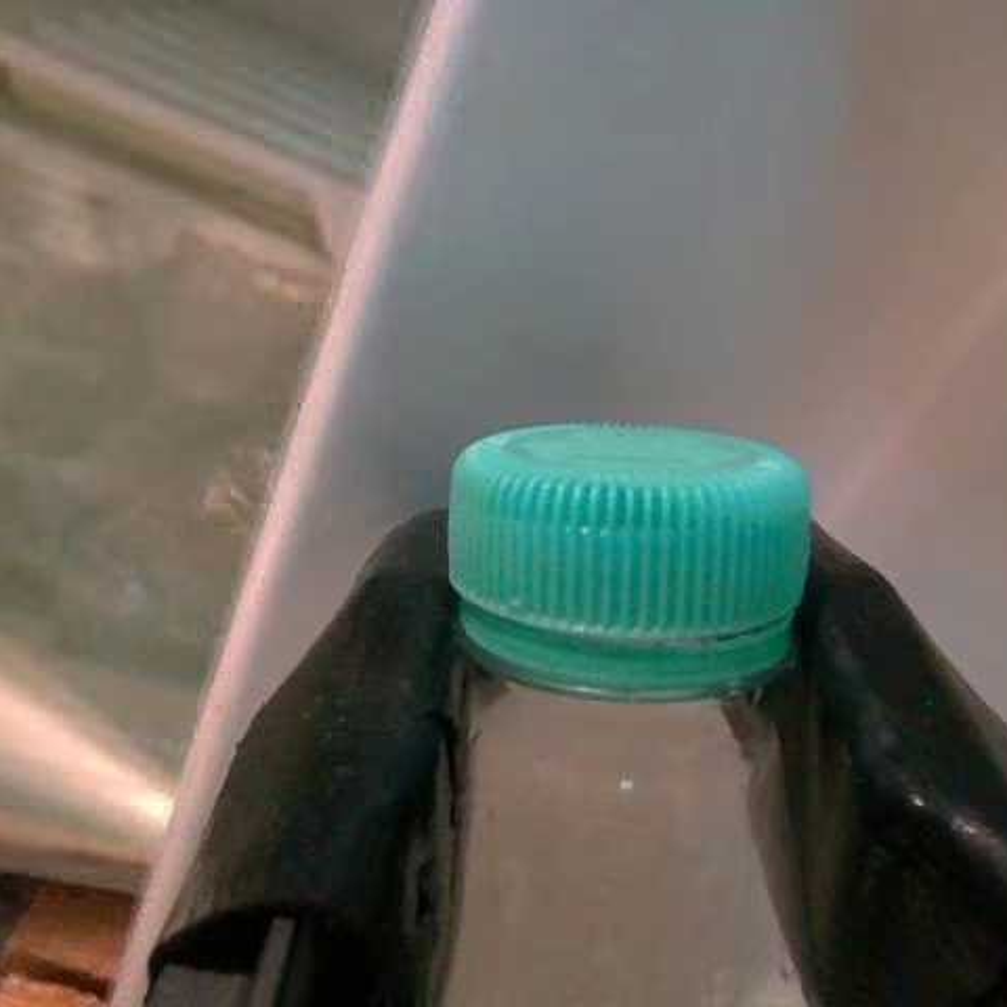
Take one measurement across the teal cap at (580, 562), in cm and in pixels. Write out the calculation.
True span ≈ 3.0 cm
Endpoints: (450, 562), (806, 562)
Span in pixels = 806 - 450 = 356 px
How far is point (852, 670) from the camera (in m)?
0.07
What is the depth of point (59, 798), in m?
0.30
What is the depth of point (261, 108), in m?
0.25
